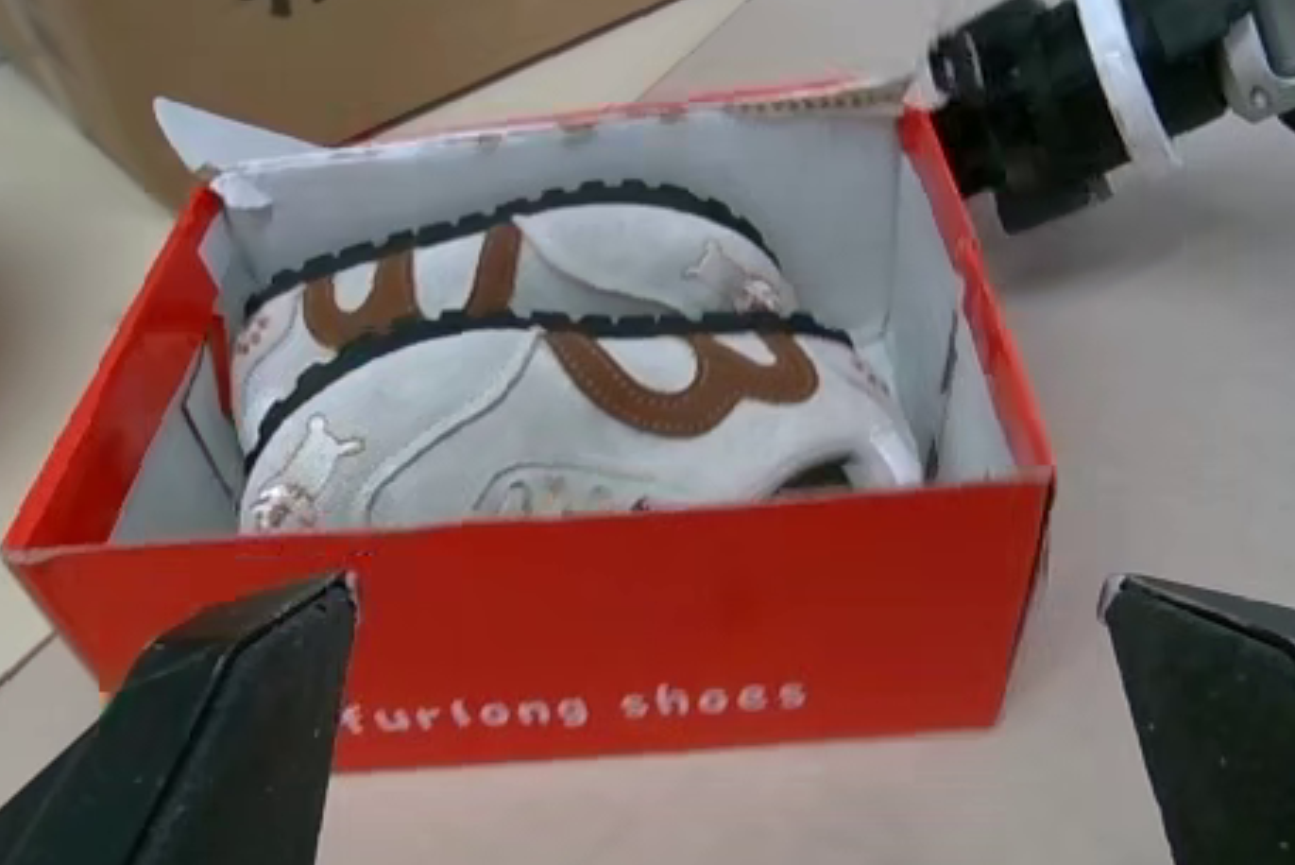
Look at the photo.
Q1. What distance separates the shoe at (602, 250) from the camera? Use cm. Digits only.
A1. 30

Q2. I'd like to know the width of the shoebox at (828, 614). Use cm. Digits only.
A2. 20

